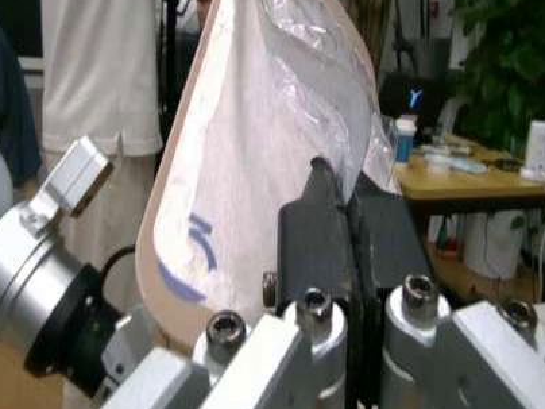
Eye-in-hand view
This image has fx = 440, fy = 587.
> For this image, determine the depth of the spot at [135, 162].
About 1.08 m.
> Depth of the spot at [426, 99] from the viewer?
About 1.85 m.
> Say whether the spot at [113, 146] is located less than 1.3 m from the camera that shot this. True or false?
True.
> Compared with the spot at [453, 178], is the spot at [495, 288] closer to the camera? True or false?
False.
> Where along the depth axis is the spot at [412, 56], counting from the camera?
About 3.41 m.
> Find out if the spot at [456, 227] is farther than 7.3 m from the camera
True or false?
False.
